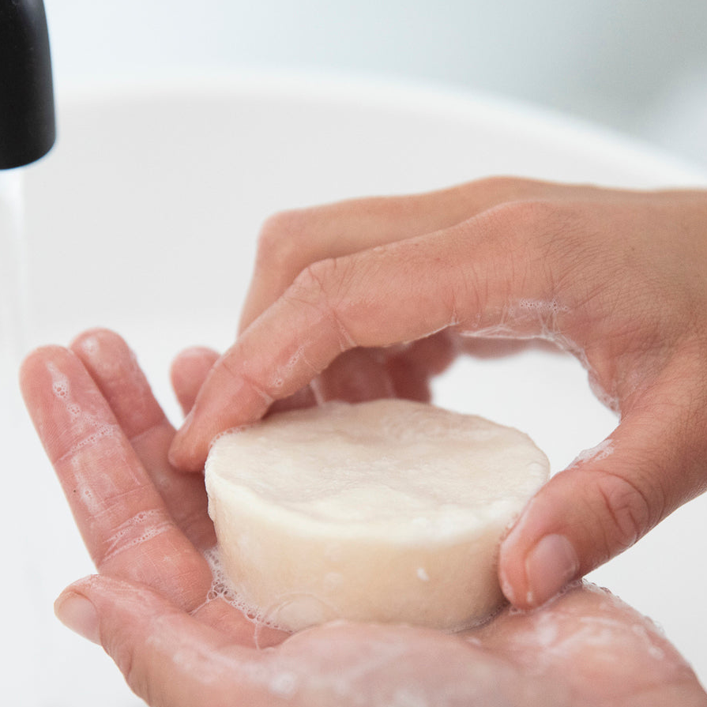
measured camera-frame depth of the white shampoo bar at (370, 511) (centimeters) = 34
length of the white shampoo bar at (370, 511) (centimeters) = 7
